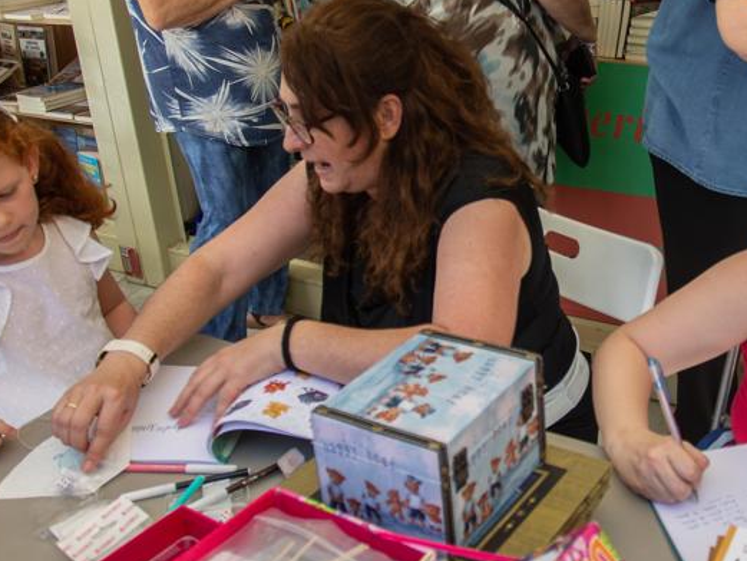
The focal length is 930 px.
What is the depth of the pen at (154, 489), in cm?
109.8
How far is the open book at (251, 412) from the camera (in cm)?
119.9
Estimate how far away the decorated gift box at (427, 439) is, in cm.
87.8
